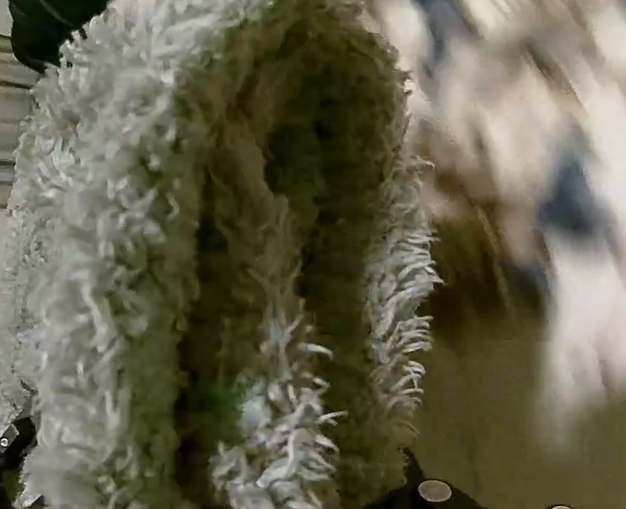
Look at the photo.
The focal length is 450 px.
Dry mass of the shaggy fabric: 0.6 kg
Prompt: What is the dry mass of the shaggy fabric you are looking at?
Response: The shaggy fabric has a dry mass of 0.6 kg.

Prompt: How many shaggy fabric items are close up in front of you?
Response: Just one.

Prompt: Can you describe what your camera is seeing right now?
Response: A shaggy, pale grey-white fabric hangs in folds close to the camera and fills much of the left and middle of the view. The background on the right is badly blurred, with patches of white, brown and dark blue. Dark parts, probably of the gripper, show at the bottom edge.

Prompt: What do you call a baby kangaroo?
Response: A joey.

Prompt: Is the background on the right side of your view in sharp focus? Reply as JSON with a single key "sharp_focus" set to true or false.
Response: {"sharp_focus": false}

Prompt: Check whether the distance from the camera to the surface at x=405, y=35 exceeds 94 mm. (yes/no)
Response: Yes.

